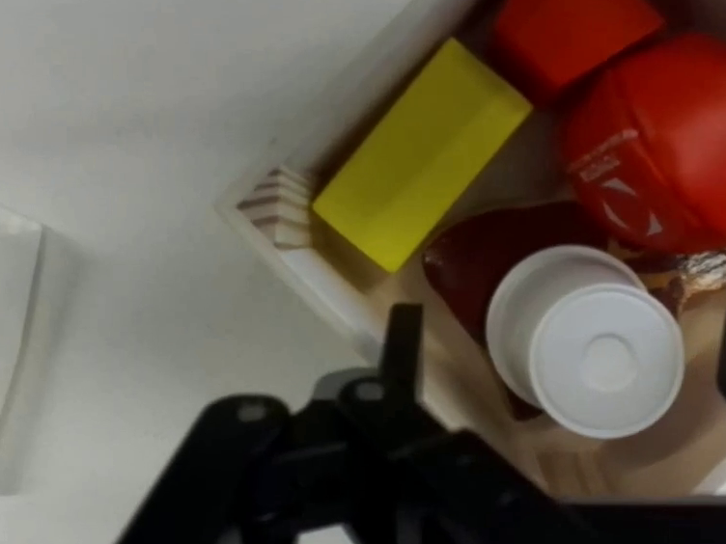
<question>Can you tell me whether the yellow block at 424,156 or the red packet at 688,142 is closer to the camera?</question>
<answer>the red packet</answer>
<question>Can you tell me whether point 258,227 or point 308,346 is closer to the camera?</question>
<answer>point 258,227</answer>
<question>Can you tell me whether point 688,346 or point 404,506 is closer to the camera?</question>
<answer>point 404,506</answer>
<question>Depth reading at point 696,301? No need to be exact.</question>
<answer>209 mm</answer>
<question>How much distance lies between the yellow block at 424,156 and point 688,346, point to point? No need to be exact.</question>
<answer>101 mm</answer>
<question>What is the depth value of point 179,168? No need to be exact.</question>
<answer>232 mm</answer>
